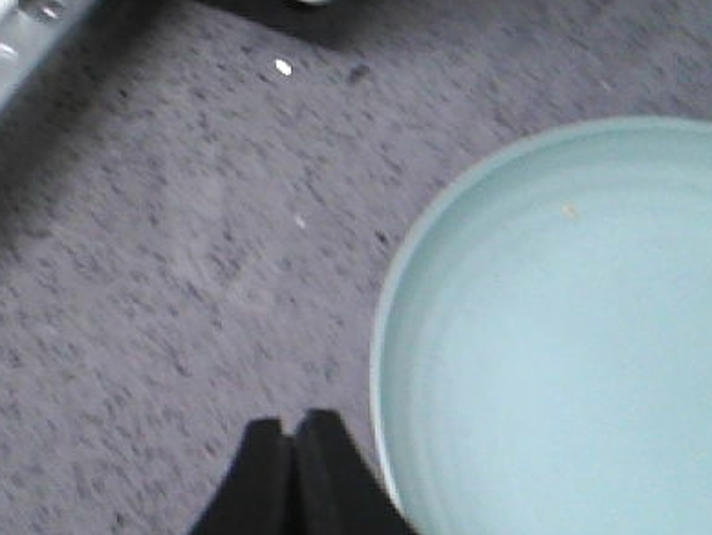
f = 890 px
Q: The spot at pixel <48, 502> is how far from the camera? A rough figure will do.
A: 237 millimetres
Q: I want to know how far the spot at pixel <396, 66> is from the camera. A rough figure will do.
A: 336 millimetres
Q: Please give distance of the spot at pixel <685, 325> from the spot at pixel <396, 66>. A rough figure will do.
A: 136 millimetres
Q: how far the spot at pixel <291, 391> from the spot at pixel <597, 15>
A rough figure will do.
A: 207 millimetres
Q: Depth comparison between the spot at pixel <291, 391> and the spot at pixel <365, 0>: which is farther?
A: the spot at pixel <365, 0>
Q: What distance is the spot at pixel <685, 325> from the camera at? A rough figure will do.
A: 291 millimetres
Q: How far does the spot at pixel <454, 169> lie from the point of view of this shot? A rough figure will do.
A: 315 millimetres
